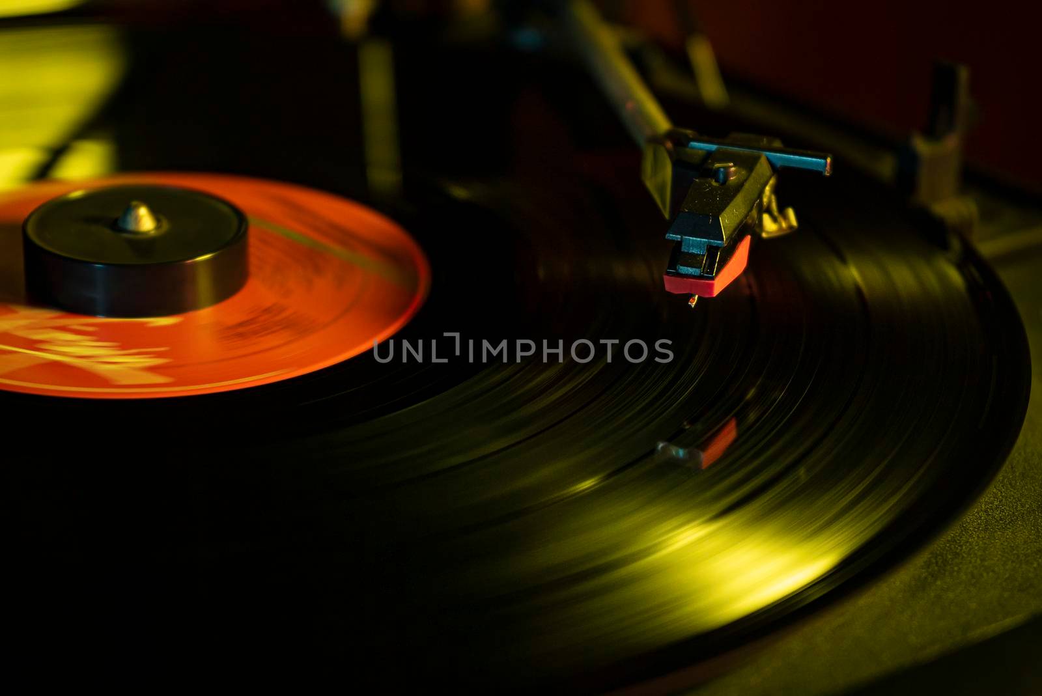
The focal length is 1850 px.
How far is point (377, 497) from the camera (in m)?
0.263
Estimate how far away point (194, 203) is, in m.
0.334
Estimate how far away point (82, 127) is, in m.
0.383
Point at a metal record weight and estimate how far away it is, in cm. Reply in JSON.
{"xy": [135, 251], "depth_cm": 31.7}
